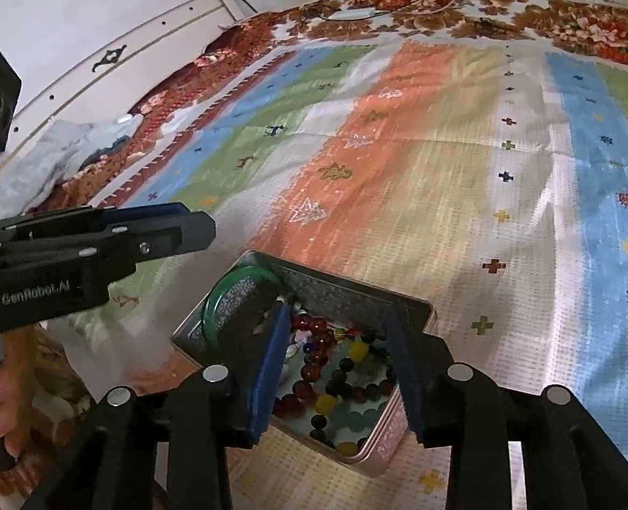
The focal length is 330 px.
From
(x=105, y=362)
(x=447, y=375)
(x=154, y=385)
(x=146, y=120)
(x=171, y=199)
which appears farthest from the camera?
(x=146, y=120)

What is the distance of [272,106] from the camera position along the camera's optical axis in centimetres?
54.3

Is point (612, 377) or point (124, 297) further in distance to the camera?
point (124, 297)

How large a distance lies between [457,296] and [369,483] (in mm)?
148

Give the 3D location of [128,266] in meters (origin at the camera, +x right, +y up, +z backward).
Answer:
(-0.072, -0.005, -0.114)

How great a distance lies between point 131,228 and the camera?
12.2 centimetres

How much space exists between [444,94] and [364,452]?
1.561 ft

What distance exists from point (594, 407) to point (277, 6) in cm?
143.2

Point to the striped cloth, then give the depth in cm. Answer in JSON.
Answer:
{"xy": [453, 181], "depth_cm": 31.0}

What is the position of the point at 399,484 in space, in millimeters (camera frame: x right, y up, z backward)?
(45, -135, -154)

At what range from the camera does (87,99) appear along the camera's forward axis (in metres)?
0.740

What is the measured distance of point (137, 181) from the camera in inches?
20.15

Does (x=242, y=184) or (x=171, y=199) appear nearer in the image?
(x=242, y=184)

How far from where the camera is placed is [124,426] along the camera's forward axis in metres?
0.059

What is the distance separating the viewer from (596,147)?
0.888 feet

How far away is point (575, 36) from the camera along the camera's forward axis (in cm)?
46.4

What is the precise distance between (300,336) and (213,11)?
132.2 centimetres

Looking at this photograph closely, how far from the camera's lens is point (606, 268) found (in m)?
0.196
